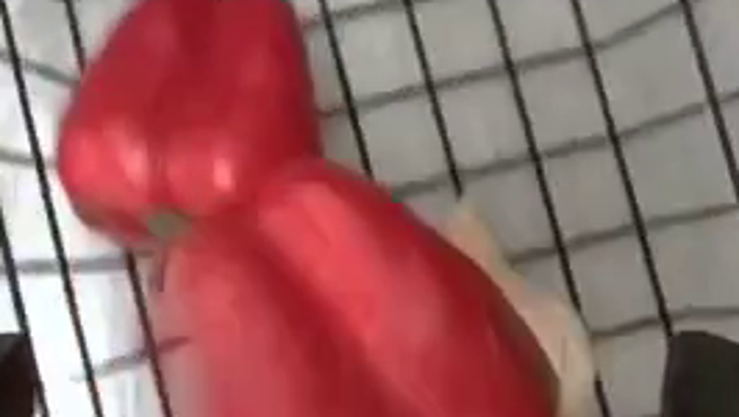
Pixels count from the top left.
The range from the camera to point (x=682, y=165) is 284 mm.
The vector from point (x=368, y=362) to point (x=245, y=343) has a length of 23 mm.
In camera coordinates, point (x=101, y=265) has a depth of 264 mm.
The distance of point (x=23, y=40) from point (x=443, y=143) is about 132 mm.
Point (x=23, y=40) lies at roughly 266 mm from the camera.
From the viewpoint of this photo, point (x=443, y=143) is 278 mm away.
